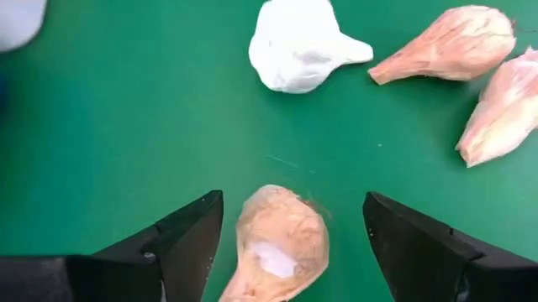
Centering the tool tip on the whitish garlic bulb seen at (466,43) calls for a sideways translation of 3.6 inches to the right.
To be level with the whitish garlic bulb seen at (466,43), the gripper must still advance 2.3 inches.
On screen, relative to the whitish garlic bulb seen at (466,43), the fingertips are lower.
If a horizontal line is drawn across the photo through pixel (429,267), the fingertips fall above it.
